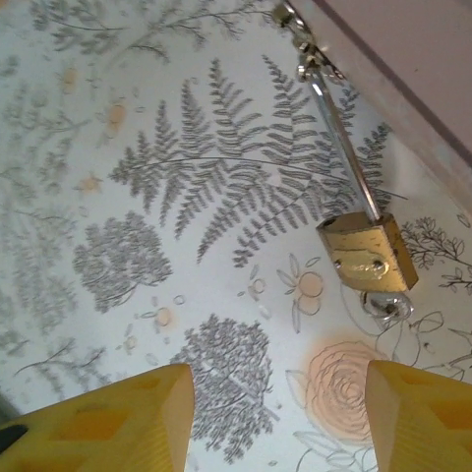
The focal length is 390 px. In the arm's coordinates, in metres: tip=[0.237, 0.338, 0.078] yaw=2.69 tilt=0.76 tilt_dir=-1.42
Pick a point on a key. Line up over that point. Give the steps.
Key: pixel (387, 303)
Where the gripper would land: (356, 350)
Gap right in the image ≈ 0.014 m
Gap up in the image ≈ 0.018 m
Image right, in the arm's axes = (cos(yaw), sin(yaw)) = (cos(2.69), sin(2.69)) = (-0.900, 0.436)
Image up, in the arm's axes = (-sin(yaw), cos(yaw)) = (-0.436, -0.900)
Move = gap right × image right + gap up × image up = 0.014 × (-0.900, 0.436) + 0.018 × (-0.436, -0.900) = (-0.020, -0.010) m
New position = tip + move = (0.237, 0.338) + (-0.020, -0.010) = (0.217, 0.328) m
Distance to move = √((-0.020)² + (-0.010)²) = 0.022 m
Already lined up (within 0.02 m)? 0.022 ≥ 0.02, so no
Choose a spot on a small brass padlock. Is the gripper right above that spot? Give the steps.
Small brass padlock: pixel (366, 253)
Where the gripper would land: (356, 350)
Gap right in the image ≈ 0.013 m
Gap up in the image ≈ 0.034 m
Image right, in the arm's axes = (cos(yaw), sin(yaw)) = (cos(2.69), sin(2.69)) = (-0.900, 0.436)
Image up, in the arm's axes = (-sin(yaw), cos(yaw)) = (-0.436, -0.900)
Move = gap right × image right + gap up × image up = 0.013 × (-0.900, 0.436) + 0.034 × (-0.436, -0.900) = (-0.027, -0.025) m
New position = tip + move = (0.237, 0.338) + (-0.027, -0.025) = (0.210, 0.313) m
Distance to move = √((-0.027)² + (-0.025)²) = 0.037 m
Lined up (within 0.02 m)? 0.037 ≥ 0.02, so no
